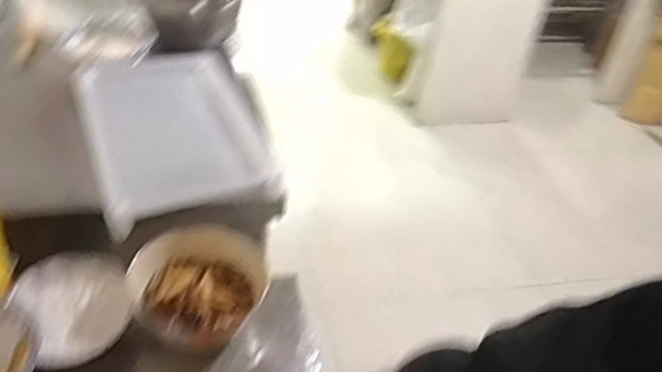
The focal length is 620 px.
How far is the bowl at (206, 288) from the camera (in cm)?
94.1
